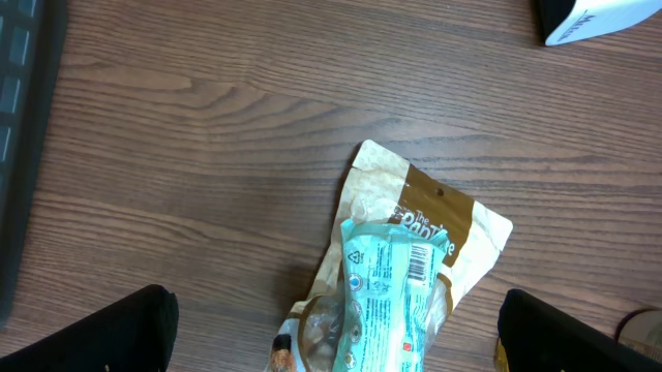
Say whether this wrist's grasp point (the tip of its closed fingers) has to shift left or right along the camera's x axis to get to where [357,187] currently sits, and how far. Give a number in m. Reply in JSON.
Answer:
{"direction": "right", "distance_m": 0.021}

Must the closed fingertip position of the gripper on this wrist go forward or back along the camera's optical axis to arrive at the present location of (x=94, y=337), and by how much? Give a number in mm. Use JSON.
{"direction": "back", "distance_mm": 28}

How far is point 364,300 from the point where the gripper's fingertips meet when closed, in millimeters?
151

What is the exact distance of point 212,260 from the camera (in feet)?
0.975

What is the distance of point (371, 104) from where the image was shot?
29.6cm

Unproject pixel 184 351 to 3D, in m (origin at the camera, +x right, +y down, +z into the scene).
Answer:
(-0.132, 0.148, 0.298)

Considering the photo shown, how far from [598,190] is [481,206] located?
0.107 metres

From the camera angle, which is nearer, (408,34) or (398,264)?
(398,264)

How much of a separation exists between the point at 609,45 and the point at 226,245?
0.383 metres

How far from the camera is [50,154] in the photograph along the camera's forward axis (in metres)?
0.296

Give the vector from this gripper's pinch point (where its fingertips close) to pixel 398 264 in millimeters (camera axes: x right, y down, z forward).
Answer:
(49, 22, 146)

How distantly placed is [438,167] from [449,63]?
93 millimetres

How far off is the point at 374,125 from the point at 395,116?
20mm

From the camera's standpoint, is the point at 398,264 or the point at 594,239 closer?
the point at 398,264

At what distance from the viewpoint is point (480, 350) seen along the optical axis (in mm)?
298

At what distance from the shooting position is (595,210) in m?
0.296

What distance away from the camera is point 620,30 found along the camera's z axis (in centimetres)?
29.5

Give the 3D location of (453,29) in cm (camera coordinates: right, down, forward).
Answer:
(10.8, -13.9, 29.5)

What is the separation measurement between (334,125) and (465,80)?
12.3 centimetres

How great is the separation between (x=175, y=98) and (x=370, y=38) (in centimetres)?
18.1

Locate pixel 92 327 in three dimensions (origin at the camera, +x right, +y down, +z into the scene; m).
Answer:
(-0.049, 0.029, 0.068)

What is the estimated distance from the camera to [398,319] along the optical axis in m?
0.233

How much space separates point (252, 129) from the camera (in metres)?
0.296

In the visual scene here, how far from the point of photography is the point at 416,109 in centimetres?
29.6
